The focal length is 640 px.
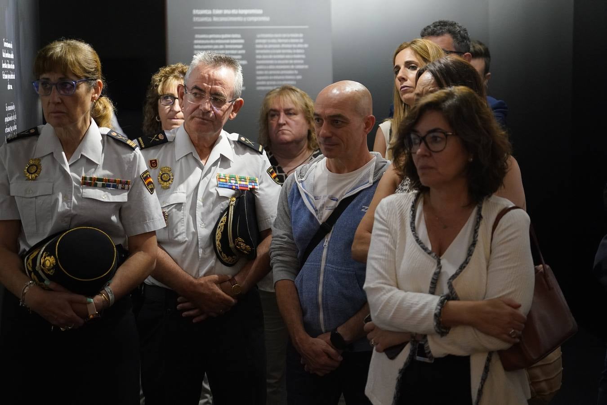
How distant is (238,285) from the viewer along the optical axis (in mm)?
2832

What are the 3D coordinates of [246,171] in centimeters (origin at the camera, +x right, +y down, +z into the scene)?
(-27, -15, 302)

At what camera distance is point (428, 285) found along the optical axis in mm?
1933

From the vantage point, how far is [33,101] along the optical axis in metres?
3.61

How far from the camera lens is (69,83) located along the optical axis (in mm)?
2385

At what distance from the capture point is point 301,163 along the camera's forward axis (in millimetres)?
3941

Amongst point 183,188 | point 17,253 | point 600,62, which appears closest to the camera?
point 17,253

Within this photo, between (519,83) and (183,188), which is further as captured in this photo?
(519,83)

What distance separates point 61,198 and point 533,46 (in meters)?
3.63

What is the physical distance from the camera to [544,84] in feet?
15.3

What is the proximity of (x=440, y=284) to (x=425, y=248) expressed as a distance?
0.38ft

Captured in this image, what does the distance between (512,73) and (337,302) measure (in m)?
3.03

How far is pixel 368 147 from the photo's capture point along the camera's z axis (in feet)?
15.2

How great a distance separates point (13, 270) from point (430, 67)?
168 centimetres

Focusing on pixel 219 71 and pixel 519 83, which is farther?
pixel 519 83

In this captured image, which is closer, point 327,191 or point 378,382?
point 378,382

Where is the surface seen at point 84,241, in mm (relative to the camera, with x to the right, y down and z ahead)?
(-777, 139, 2262)

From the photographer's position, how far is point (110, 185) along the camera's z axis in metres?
2.47

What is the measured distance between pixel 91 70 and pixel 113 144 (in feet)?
0.99

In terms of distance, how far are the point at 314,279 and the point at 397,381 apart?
0.63 m

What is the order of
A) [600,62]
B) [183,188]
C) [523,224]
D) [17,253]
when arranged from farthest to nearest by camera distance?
1. [600,62]
2. [183,188]
3. [17,253]
4. [523,224]

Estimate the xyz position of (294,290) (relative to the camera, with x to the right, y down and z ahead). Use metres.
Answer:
(-0.04, 0.36, 2.58)

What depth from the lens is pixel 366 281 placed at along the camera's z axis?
2045 millimetres
